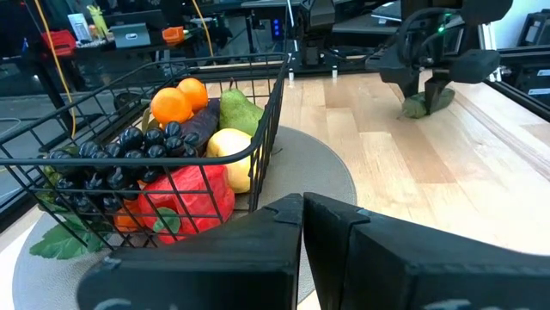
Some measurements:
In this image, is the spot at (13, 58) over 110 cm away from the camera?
yes
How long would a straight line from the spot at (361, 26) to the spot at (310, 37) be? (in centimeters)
About 36.7 cm.
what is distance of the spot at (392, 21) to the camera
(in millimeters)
Its depth is about 831 mm.
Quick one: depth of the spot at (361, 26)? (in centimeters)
That's 94.0 cm.
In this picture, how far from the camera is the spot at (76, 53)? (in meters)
Looks like 2.106 m.
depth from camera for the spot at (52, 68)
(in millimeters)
The spot at (52, 68) sits about 2396 mm away.
